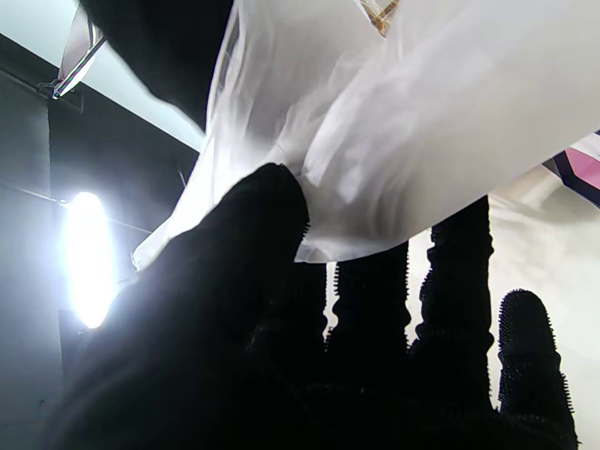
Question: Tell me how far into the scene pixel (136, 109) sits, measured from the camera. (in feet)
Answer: 10.0 feet

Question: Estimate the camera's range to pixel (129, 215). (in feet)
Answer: 9.0 feet

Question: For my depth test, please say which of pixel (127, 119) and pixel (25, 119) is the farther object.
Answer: pixel (127, 119)

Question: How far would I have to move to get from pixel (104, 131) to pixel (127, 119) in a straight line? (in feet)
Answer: 0.7 feet

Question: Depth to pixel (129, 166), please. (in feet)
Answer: 9.6 feet

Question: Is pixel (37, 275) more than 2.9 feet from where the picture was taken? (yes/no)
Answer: yes

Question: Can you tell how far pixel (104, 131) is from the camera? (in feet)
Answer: 9.6 feet

